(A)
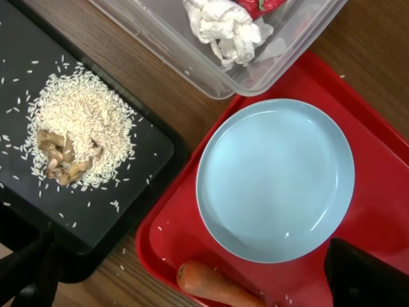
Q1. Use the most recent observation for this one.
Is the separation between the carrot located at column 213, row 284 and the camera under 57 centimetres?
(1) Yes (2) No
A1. 1

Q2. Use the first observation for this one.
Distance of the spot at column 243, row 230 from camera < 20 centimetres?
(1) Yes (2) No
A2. 2

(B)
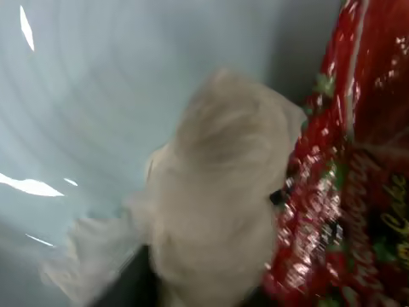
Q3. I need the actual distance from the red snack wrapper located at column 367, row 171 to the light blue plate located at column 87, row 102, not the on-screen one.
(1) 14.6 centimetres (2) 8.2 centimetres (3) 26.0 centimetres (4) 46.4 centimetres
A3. 2

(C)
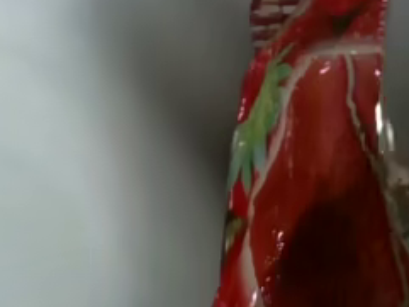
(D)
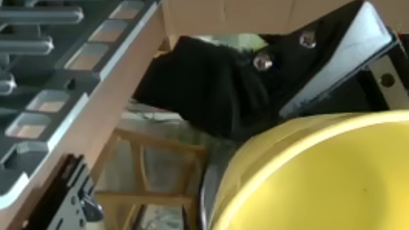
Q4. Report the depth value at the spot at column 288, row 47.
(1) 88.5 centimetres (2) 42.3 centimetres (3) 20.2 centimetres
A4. 3

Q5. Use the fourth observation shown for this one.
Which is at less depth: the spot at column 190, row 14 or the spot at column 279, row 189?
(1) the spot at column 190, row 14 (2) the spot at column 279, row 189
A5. 2

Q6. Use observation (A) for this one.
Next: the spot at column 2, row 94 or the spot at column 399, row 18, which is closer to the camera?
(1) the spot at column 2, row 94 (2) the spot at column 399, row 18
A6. 1

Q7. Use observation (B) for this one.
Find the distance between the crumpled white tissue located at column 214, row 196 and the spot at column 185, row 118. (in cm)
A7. 2.4 centimetres

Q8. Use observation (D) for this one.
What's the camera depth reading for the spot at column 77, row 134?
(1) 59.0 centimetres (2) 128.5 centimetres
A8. 1

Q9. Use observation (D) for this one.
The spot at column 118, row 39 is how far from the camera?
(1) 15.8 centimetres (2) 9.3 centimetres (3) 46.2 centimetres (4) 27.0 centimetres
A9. 3

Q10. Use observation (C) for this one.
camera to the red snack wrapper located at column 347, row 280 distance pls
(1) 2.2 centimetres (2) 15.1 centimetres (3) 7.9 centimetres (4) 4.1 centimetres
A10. 3

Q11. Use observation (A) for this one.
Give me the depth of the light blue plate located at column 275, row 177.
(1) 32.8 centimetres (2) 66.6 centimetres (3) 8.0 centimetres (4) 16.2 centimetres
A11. 1

